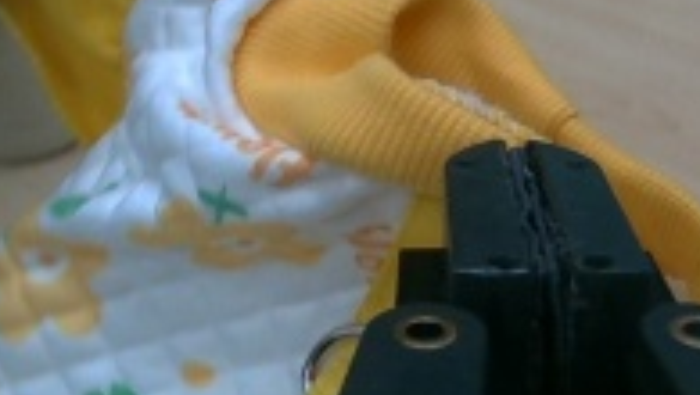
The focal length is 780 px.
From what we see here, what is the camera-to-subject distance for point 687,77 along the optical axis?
34.8cm

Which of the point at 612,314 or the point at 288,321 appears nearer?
the point at 612,314

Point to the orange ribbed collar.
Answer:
(461,66)

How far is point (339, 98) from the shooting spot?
0.362ft

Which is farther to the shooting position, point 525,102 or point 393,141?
point 525,102

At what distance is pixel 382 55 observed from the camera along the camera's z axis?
11.9cm

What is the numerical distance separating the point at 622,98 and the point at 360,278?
10.22 inches

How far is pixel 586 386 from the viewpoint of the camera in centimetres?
7.6

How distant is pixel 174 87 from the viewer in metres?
0.123

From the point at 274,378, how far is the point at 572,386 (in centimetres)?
6.0

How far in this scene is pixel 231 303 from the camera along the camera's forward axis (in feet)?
0.423

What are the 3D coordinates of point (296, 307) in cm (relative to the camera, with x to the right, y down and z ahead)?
(-0.8, 1.7, 12.4)

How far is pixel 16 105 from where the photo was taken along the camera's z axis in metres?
0.332

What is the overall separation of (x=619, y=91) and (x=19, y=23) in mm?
260

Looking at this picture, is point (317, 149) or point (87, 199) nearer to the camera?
point (317, 149)

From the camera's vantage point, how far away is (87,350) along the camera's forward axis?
139mm

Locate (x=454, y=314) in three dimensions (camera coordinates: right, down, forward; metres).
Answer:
(0.010, 0.011, 0.072)
